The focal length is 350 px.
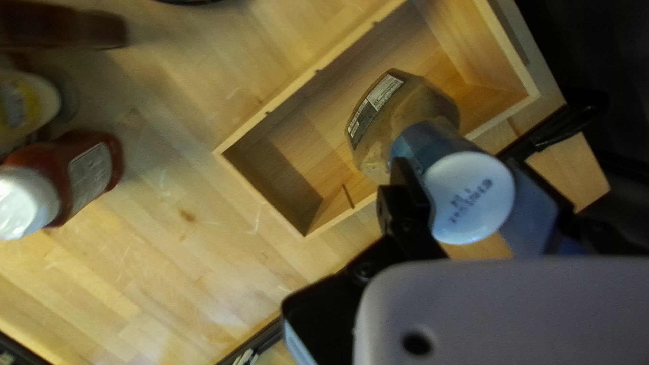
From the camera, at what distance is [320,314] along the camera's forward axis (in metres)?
0.099

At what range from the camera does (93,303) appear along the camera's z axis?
0.480 meters

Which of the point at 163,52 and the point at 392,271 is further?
the point at 163,52

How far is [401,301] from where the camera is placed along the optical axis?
8.2 cm

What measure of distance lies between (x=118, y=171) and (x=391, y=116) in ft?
1.107

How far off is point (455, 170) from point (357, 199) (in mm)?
235

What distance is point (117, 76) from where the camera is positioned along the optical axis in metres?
0.390

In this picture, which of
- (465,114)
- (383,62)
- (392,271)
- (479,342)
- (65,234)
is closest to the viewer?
(479,342)

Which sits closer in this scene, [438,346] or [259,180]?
[438,346]

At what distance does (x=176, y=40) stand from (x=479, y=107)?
328mm

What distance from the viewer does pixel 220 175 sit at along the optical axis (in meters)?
0.438

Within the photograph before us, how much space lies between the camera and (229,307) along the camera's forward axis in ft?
1.646

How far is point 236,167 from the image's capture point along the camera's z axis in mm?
373

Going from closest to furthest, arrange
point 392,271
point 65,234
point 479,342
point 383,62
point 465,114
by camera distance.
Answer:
point 479,342 < point 392,271 < point 465,114 < point 383,62 < point 65,234

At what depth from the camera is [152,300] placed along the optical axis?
1.596 feet

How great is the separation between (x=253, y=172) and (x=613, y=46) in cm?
55.3

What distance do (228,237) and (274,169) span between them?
0.377ft

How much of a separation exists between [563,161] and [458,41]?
0.249 meters

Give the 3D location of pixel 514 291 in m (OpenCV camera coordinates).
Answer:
(0.044, 0.026, 0.080)

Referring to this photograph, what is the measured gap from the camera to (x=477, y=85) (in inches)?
15.46

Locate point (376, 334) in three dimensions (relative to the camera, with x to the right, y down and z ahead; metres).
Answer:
(0.013, 0.034, 0.076)

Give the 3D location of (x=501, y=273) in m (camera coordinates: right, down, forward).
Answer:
(0.045, 0.024, 0.087)
